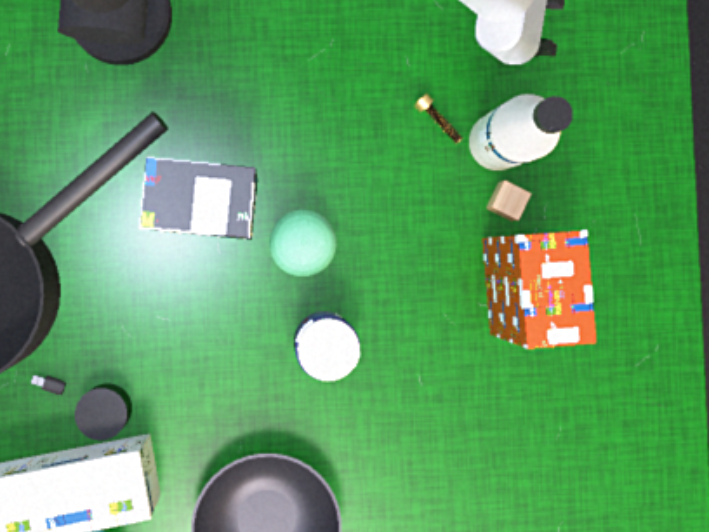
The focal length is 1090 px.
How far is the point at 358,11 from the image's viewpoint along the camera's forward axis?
1116 millimetres

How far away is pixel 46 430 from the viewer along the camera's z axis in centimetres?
109.7

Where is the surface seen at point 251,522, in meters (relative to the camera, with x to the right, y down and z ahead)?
(-0.104, 0.258, 1.110)

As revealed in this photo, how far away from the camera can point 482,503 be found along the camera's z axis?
1.132m

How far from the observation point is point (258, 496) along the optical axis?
1110 mm

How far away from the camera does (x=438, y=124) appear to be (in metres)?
1.113

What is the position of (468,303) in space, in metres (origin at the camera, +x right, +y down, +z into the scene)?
(0.118, 0.038, 1.128)

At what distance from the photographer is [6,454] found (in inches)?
43.08

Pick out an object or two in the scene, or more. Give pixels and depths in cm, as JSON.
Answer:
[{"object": "jar", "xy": [325, 346], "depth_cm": 101.8}, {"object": "ball", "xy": [303, 242], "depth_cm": 104.7}, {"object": "cube", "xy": [508, 200], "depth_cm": 110.0}]

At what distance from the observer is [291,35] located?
1.110 m

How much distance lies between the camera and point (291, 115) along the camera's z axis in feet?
3.647
